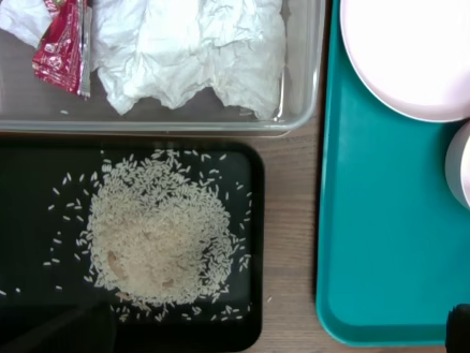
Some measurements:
Find the gripper displacement, left-right and up-down in the camera view, that aligns it with the red wrapper at pixel <62, 53>. Measure in centimeters.
left 16 centimetres, up 5 centimetres

Q: lateral offset of the black tray at pixel <17, 166> from the end effector's fingertips. Measure in centimeters.
left 23 centimetres

The white bowl at pixel <442, 53> closer than 51 centimetres to the fingertips? (Y/N)
Y

How much reach is still needed along the approach axis to get level with the red wrapper at pixel <62, 53>? Measure in centimeters.
about 20 centimetres

Depth reading at the black tray at pixel <17, 166>? Measure in centimeters.
about 30 centimetres

